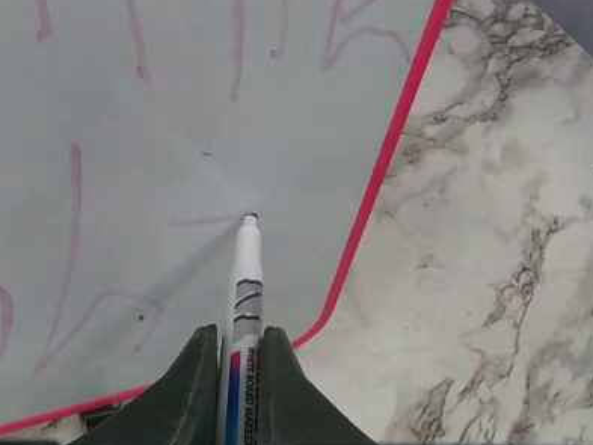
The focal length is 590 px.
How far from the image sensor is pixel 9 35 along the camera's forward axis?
122mm

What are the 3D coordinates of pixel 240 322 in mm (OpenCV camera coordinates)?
(-14, 24, 142)

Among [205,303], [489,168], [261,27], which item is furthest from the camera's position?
[489,168]

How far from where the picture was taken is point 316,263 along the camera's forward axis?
0.23 meters

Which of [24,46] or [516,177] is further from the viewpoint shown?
[516,177]

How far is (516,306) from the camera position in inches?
13.95

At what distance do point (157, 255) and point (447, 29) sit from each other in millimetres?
319

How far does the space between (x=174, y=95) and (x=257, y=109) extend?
25 millimetres

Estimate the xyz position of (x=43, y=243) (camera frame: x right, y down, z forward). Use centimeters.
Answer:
(-7.2, 0.6, 16.3)

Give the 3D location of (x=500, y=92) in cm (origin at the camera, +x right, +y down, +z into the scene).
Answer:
(14.0, -8.9, 42.2)

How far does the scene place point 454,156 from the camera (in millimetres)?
385

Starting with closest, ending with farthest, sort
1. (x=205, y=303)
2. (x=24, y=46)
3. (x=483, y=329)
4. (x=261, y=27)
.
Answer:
(x=24, y=46) → (x=261, y=27) → (x=205, y=303) → (x=483, y=329)

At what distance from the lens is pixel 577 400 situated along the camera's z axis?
34.2 centimetres

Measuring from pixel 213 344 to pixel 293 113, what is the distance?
74 millimetres

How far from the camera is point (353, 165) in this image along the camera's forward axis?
19.8cm

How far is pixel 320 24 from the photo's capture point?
0.15 metres

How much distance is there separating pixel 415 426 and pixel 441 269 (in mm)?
92

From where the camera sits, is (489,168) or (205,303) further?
(489,168)

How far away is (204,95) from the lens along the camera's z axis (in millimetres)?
154

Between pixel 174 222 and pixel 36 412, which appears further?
pixel 36 412

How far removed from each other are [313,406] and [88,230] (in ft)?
0.33

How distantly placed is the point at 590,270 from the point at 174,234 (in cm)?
30.5

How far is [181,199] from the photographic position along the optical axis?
17.5 centimetres
